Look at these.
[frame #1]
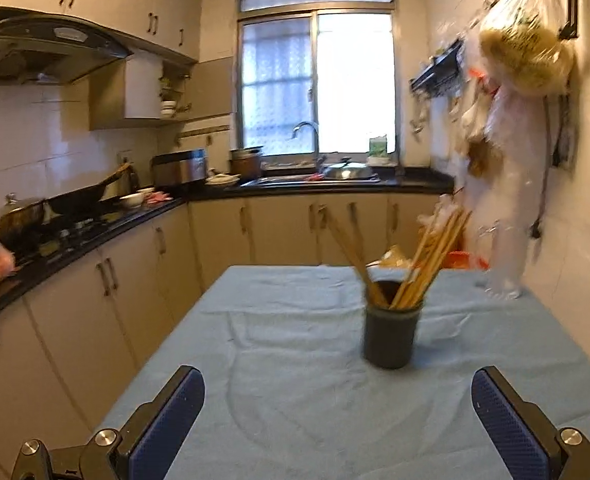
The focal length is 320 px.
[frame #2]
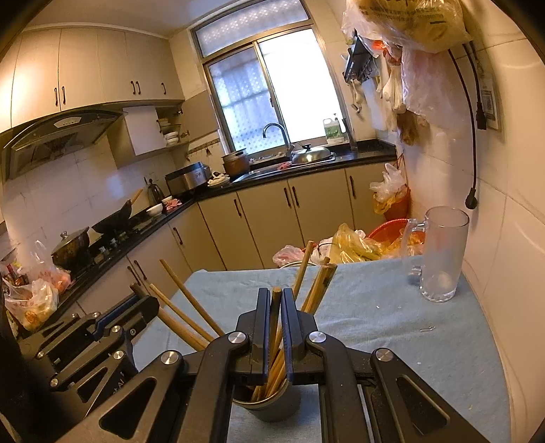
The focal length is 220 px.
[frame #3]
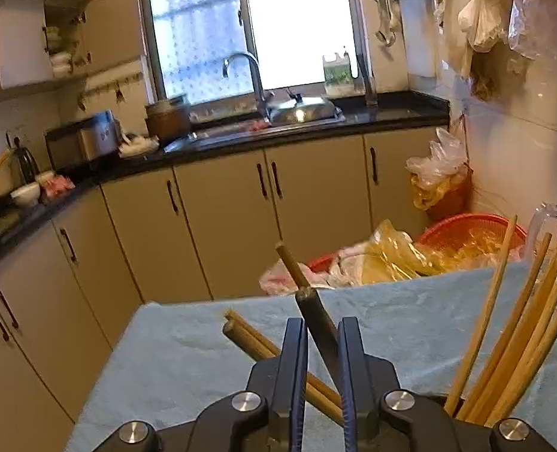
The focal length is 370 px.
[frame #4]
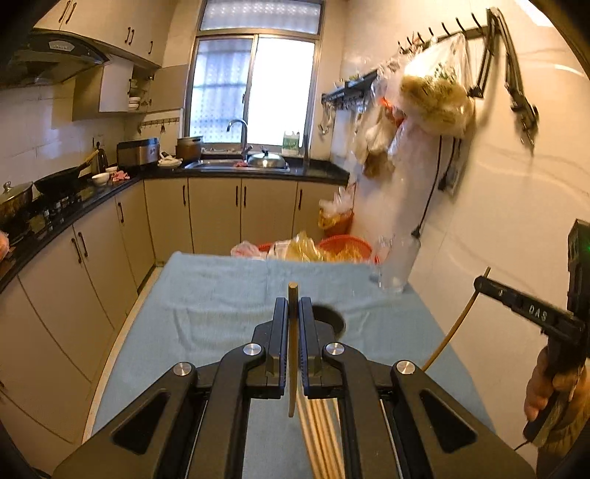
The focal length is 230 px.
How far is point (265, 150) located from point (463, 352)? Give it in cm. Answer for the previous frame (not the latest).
approximately 106.8 centimetres

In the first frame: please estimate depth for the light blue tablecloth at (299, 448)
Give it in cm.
approximately 26.9 centimetres

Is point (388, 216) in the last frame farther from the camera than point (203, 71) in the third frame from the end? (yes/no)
no

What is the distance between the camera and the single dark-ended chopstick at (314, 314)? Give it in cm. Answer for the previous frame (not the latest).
approximately 12.4 centimetres

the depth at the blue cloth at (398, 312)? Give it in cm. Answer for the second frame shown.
approximately 29.0 centimetres

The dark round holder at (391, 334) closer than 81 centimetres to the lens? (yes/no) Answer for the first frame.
yes

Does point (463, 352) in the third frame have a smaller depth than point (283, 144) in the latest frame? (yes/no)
yes

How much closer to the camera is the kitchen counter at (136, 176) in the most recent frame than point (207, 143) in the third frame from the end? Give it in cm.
72.7 centimetres

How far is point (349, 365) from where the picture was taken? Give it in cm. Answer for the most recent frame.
approximately 6.9 centimetres

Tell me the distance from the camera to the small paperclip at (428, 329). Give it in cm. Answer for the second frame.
approximately 23.5 centimetres

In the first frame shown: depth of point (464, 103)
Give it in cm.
approximately 103.9 centimetres

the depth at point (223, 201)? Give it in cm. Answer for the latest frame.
approximately 140.3 centimetres

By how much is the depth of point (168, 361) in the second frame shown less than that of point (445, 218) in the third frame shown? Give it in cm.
110.3 centimetres

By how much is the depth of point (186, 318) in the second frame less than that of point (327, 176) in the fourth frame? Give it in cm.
125.3 centimetres

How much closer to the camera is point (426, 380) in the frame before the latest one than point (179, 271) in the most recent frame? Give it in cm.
20.4 centimetres

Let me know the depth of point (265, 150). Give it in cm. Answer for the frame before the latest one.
approximately 129.6 centimetres

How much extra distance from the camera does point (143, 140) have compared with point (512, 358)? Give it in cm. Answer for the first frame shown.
approximately 159.3 centimetres

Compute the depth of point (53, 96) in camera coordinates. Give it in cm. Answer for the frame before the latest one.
approximately 171.3 centimetres

